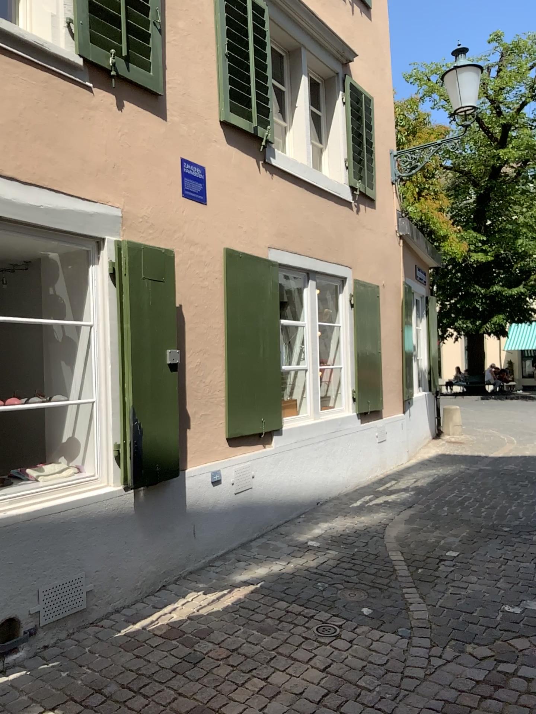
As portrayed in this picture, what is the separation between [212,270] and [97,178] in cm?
117

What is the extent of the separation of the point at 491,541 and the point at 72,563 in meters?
3.02

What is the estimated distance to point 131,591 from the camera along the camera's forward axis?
12.1ft

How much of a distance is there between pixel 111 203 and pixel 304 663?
2797 mm

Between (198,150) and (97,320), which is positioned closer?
(97,320)

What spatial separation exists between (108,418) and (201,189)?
6.05ft

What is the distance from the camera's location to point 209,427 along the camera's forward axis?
4.45 metres

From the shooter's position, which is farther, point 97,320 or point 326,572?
point 326,572

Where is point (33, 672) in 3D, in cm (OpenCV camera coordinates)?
(-115, 155, 292)

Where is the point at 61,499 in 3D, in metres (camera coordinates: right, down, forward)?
(-1.15, 0.80, 3.31)

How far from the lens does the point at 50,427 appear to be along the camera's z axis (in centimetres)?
384

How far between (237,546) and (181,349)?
161cm

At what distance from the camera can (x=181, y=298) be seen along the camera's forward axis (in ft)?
13.8

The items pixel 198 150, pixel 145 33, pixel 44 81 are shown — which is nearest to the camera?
pixel 44 81

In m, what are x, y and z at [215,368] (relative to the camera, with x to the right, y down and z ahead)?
(-0.41, 0.10, 4.51)

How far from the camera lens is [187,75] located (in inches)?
172

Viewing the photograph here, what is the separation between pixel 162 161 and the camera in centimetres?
409

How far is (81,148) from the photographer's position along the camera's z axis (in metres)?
3.51

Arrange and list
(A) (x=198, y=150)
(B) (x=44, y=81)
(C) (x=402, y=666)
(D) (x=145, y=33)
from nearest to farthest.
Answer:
1. (C) (x=402, y=666)
2. (B) (x=44, y=81)
3. (D) (x=145, y=33)
4. (A) (x=198, y=150)

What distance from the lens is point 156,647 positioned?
3.11 m

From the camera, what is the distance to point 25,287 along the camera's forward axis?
13.5ft

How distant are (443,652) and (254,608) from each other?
43.3 inches

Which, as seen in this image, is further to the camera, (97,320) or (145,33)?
(145,33)
